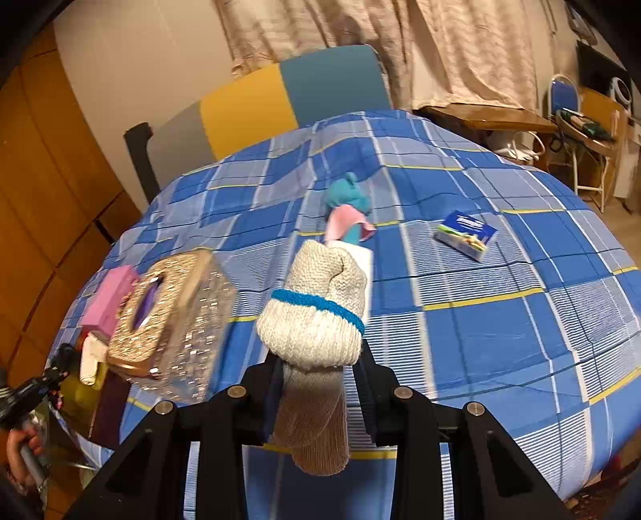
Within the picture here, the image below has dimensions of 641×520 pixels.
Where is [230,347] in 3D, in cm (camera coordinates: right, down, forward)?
(-11.2, 8.7, 29.4)

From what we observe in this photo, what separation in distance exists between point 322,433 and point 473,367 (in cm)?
17.3

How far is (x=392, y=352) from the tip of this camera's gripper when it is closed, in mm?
133

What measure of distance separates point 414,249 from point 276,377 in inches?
11.17

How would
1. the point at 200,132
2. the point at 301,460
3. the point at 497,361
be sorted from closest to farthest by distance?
the point at 301,460 < the point at 497,361 < the point at 200,132

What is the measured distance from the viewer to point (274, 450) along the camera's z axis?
192mm

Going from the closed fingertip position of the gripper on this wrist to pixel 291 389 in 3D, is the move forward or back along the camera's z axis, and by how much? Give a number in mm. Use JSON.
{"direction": "back", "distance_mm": 29}

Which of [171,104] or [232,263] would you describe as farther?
[171,104]

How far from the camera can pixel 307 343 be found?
92mm

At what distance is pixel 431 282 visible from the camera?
276 millimetres

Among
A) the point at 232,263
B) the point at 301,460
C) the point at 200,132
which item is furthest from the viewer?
the point at 200,132

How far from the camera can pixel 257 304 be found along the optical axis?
13.03 inches

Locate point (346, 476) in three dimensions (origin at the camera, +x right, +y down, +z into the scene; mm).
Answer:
(24, 169, 161)

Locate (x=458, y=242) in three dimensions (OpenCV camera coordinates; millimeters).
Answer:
(183, -49, 283)

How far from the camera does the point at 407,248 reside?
32.4cm

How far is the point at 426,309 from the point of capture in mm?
254

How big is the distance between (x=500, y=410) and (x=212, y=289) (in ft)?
1.084

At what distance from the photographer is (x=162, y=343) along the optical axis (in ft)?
0.641

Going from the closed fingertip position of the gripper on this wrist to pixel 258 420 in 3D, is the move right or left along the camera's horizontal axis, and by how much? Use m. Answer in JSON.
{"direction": "left", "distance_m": 0.020}

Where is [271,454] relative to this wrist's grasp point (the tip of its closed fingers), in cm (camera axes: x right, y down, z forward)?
(-4.6, 13.0, 5.9)

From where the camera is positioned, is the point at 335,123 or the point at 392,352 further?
the point at 335,123

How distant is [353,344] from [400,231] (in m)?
0.290

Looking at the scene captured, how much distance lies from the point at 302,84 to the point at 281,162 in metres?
0.393

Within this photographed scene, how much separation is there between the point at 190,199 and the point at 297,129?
0.467 m

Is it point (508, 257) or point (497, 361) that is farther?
point (508, 257)

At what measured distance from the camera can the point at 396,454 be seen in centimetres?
16.3

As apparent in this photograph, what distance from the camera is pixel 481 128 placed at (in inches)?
22.28
